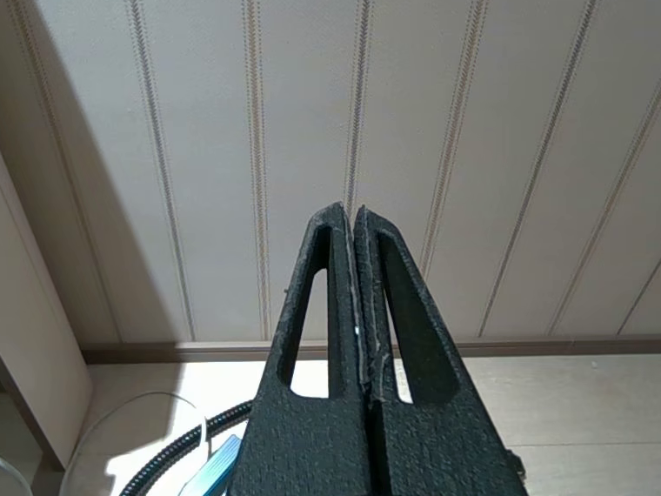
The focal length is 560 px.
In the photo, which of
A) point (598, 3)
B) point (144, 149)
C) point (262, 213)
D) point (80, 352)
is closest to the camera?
point (598, 3)

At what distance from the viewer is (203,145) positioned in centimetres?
68.8

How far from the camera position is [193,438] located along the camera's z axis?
2.736 feet

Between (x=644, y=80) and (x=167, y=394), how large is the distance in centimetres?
79.3

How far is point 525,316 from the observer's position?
89.8cm

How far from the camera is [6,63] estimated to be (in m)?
0.61

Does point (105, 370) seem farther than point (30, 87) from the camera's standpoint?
Yes

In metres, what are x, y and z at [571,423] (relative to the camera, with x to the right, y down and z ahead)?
(0.356, 0.260, 0.847)

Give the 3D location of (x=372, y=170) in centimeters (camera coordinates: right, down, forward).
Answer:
(5.2, -9.8, 71.7)

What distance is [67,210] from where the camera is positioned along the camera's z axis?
74.7 centimetres

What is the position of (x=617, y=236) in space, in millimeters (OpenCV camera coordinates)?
(391, -16, 786)

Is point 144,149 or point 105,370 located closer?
point 144,149

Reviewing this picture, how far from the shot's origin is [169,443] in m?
0.84

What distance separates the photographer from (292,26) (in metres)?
0.59

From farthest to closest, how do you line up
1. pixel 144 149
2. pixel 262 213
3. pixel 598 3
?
1. pixel 262 213
2. pixel 144 149
3. pixel 598 3

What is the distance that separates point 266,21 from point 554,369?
68.6cm

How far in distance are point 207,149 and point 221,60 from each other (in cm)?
11.8

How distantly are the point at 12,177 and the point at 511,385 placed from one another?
785 mm

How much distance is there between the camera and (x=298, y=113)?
2.170 feet

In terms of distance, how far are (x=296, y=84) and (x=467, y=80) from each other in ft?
0.63

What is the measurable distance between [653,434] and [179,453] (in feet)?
2.29

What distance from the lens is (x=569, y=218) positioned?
764 mm

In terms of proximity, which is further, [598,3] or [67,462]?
[67,462]
